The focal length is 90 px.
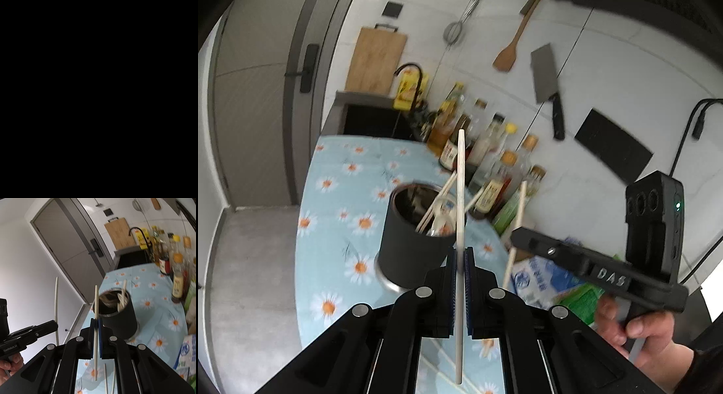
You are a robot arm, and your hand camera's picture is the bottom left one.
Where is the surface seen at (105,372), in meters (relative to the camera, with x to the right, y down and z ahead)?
(0.026, 0.250, 0.228)

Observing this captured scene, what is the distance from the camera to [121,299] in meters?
0.248

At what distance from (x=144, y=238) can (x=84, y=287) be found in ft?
4.299

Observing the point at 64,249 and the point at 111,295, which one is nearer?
the point at 111,295

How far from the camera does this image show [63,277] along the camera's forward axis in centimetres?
163.8

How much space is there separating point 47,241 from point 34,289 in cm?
82.2

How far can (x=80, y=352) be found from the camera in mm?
65

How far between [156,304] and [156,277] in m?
0.199

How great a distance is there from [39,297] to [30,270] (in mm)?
452

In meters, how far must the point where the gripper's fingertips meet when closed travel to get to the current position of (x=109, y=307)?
0.172

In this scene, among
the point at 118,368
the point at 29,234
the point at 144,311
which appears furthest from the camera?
the point at 29,234

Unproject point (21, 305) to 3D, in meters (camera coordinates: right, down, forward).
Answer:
(-1.045, 0.128, 0.944)

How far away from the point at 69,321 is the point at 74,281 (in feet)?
2.558

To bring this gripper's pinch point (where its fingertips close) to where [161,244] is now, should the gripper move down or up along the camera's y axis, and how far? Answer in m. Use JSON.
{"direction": "up", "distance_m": 0.303}

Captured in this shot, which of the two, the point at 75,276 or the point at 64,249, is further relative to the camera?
the point at 75,276

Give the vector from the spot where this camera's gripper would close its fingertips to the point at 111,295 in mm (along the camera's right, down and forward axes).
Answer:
(44, -41, 157)

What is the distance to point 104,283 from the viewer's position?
652 millimetres

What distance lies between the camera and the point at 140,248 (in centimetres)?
87.1

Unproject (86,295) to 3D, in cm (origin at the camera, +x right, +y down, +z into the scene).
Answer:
(-22.8, -0.8, 187.4)

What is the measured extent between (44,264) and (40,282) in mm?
322

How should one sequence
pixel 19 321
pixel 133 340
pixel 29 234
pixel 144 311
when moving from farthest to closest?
pixel 29 234 → pixel 19 321 → pixel 144 311 → pixel 133 340

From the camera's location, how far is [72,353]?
0.057 m

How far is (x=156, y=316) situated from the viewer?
295 millimetres

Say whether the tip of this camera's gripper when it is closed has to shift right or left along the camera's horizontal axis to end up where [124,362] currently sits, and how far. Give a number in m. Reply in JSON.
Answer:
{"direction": "right", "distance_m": 0.020}

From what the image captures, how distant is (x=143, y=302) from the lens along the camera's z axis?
14.93 inches

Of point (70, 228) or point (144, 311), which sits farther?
point (70, 228)

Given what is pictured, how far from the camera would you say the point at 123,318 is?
0.214m
